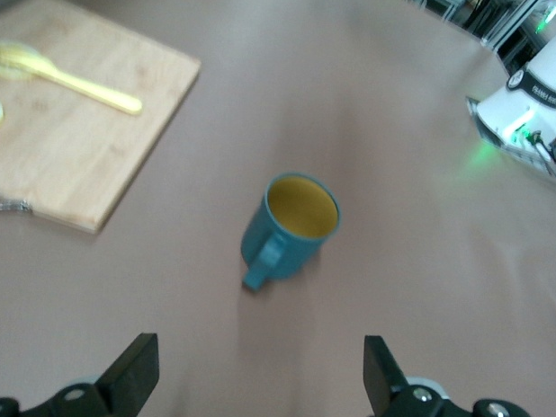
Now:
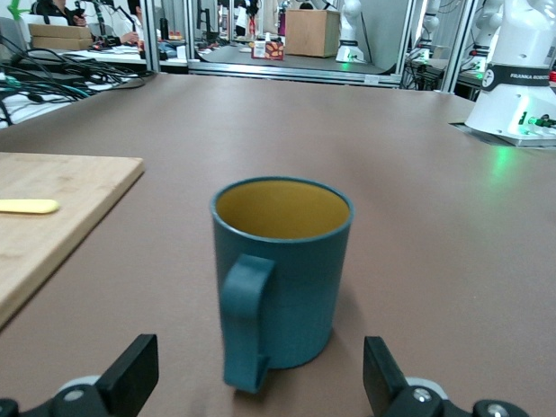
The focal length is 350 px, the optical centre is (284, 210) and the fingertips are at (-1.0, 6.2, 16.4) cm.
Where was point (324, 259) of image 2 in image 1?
[312, 247]
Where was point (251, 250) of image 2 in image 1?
[278, 231]
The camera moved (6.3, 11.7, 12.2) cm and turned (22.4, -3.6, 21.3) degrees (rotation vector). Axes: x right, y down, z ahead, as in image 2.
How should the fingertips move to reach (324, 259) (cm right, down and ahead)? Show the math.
Same point in image 1: (312, 247)
Lens distortion: small
Without the rotation = (312, 247) rotated by (-22.4, 3.6, -21.3) degrees = (380, 377)
Parallax in y = 377 - 259 = 118 px
Pixels from centre = 377 - 210 = 167 px
Depth = (focal length × move down - pixels from centre × move ahead) / parallax = (350 × 11.7 - 167 × 12.2) / 118 = (4095 - 2037.4) / 118 = 2057.6 / 118 = 17.4 cm
Right of the camera = (x - centre x) × depth / focal length = (324 - 284) × 17.4 / 350 = 2.0 cm
Down from the camera = (y - centre y) × depth / focal length = (259 - 210) × 17.4 / 350 = 2.4 cm
Offset = (right, down, depth) - fingertips = (2.0, 2.4, 17.4) - (-1.0, 6.2, 16.4) = (3.0, -3.8, 1.0) cm
Between the fingers? no
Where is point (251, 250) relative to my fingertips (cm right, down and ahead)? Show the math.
Same point in image 1: (278, 231)
Lens distortion: small
Without the rotation = (278, 231) rotated by (-22.4, 3.6, -21.3) degrees = (337, 373)
Parallax in y = 373 - 250 = 123 px
Pixels from centre = 373 - 210 = 163 px
Depth = (focal length × move down - pixels from centre × move ahead) / parallax = (350 × 11.7 - 163 × 12.2) / 123 = (4095 - 1988.6) / 123 = 2106.4 / 123 = 17.1 cm
Right of the camera = (x - centre x) × depth / focal length = (251 - 284) × 17.1 / 350 = -1.6 cm
Down from the camera = (y - centre y) × depth / focal length = (250 - 210) × 17.1 / 350 = 2.0 cm
Offset = (right, down, depth) - fingertips = (-1.6, 2.0, 17.1) - (-1.0, 6.2, 16.4) = (-0.6, -4.2, 0.7) cm
Between the fingers? no
